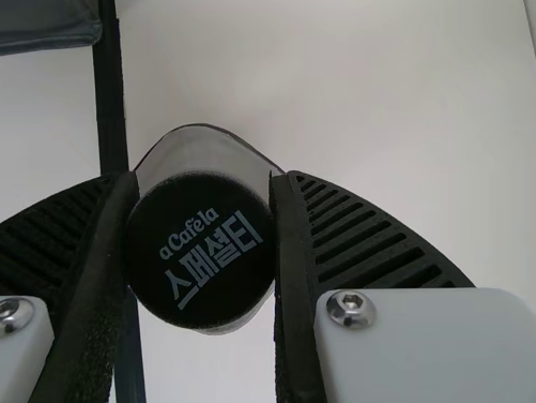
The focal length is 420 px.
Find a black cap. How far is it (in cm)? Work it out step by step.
Pixel: (199, 250)
Edge pixels: (200, 173), (200, 328)
Apparent size = 328 - 173 = 155 px
True size ≈ 3.7 cm
Depth = focal length · true size / apparent size = 420 · 3.7 / 155 = 10.0 cm
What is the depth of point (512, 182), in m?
0.294
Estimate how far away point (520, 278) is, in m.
0.285
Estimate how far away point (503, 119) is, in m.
0.301
